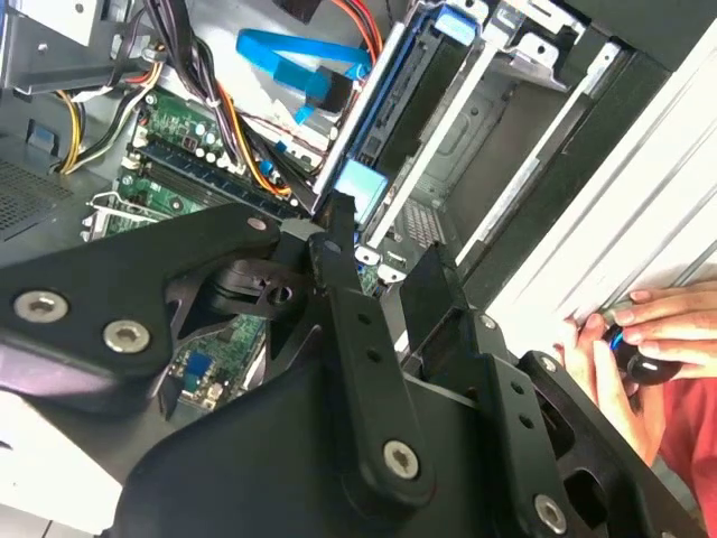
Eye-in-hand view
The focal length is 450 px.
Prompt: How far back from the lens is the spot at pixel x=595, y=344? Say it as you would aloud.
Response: three hundred ninety-seven millimetres

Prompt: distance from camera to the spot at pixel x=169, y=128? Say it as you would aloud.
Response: three hundred forty-eight millimetres

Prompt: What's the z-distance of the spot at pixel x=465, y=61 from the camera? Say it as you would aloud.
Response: one hundred ninety-three millimetres

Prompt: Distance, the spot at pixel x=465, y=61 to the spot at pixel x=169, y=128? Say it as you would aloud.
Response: two hundred forty-nine millimetres

